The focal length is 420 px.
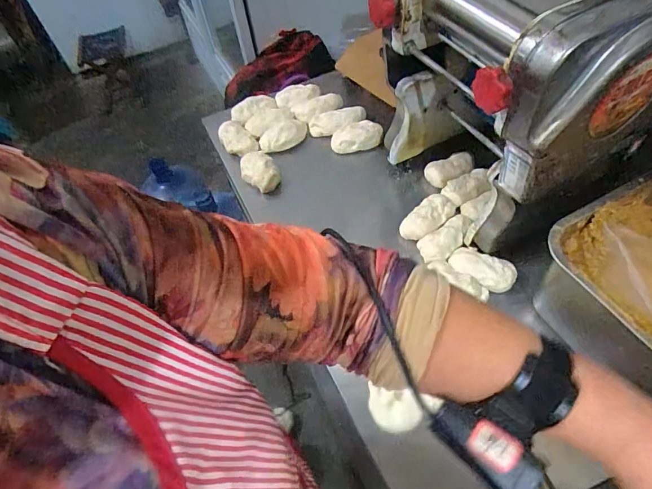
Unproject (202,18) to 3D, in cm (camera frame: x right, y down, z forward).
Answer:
(-56.9, -104.5, 192.2)

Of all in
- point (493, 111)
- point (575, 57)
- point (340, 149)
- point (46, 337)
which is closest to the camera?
point (46, 337)

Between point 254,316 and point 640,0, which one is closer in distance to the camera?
point 254,316

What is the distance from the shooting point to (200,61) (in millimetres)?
2271

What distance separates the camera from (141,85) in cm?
218.1

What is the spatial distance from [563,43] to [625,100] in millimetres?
125

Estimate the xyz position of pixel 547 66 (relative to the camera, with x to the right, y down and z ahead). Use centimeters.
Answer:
(20.5, -16.5, 38.6)

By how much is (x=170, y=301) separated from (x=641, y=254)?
0.456 metres

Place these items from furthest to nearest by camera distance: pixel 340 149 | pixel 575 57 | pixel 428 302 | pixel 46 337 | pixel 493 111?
pixel 340 149, pixel 493 111, pixel 575 57, pixel 428 302, pixel 46 337

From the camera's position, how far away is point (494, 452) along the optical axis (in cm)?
26.0

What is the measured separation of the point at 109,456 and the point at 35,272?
0.279 ft

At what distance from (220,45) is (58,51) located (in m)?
0.896

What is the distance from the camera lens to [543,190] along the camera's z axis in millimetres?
496

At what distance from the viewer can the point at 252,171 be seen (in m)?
0.754

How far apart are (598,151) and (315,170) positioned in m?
0.493

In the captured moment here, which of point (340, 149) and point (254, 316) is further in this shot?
point (340, 149)

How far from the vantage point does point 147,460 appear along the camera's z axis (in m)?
0.196

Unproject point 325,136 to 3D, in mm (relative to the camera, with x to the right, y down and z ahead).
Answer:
(-1, -220, 850)

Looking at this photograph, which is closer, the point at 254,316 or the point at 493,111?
the point at 254,316

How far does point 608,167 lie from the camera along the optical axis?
1.948 feet

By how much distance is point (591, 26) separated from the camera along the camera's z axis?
38.0 centimetres

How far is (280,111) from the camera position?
2.814 feet

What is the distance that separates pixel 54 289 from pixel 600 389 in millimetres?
311
